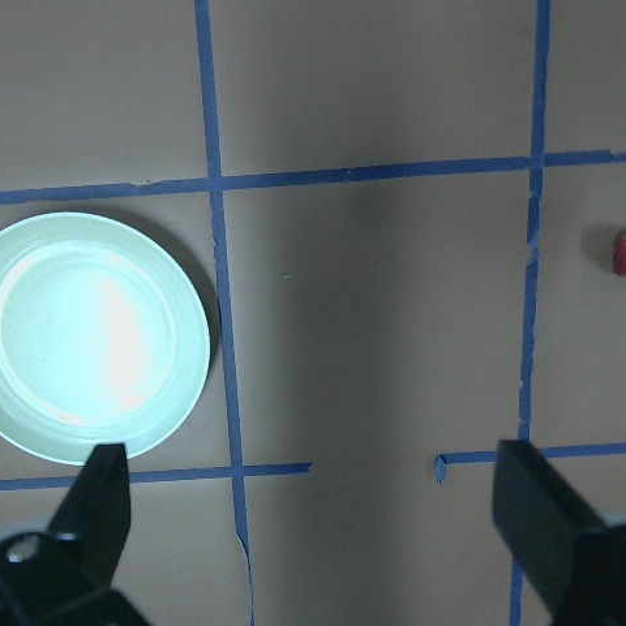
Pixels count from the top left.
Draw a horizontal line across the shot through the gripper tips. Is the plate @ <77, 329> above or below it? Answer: above
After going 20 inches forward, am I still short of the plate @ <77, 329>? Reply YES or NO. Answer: NO
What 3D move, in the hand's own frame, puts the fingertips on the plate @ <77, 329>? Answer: 6.5 inches to the left; 1.6 inches down; 12.2 inches forward
